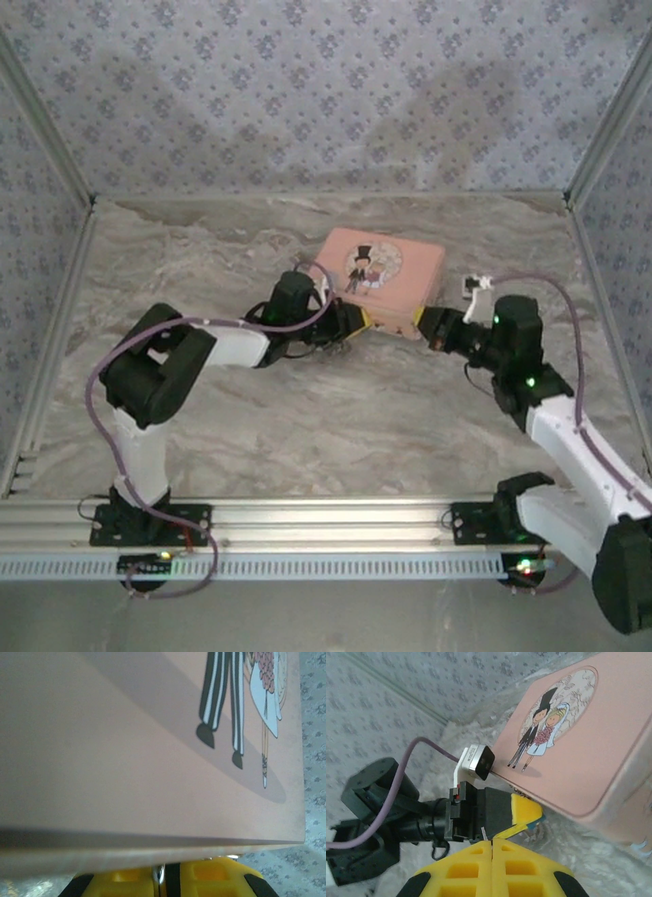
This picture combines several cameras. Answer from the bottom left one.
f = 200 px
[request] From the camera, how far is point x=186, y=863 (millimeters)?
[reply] 67 mm.
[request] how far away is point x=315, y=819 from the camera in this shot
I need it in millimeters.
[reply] 517 mm.
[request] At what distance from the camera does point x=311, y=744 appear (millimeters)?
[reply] 501 mm.
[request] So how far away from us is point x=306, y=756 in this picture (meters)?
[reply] 0.508 m.
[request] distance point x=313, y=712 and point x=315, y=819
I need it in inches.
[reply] 10.7 in.
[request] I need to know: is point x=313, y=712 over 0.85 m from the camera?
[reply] No.
